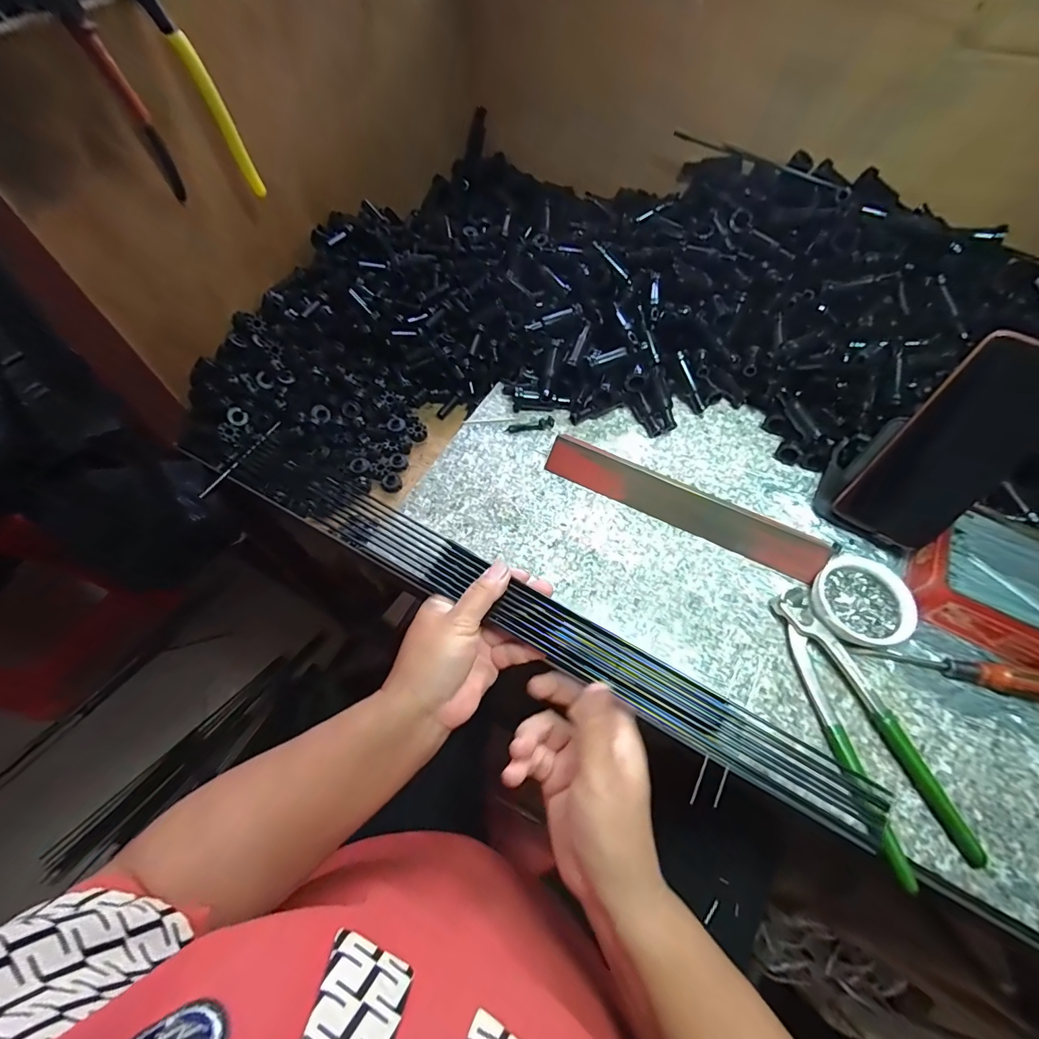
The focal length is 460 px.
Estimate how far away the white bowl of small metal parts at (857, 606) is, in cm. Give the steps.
Edge pixels: (809, 600), (915, 600)
Physical size across the view ≈ 8.6 cm
Size in pixels = 915 − 809 = 106 px
Distance from the camera = focal length × physical size / size in pixels = 460 × 8.6 / 106 = 37.3 cm
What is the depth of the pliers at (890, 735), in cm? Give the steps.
Edge pixels: (787, 591), (972, 867)
Physical size across the view ≈ 24.6 cm
Size in pixels = √((972 − 787)² + (867 − 591)²) = 332 px
Distance from the camera = focal length × physical size / size in pixels = 460 × 24.6 / 332 = 34.1 cm
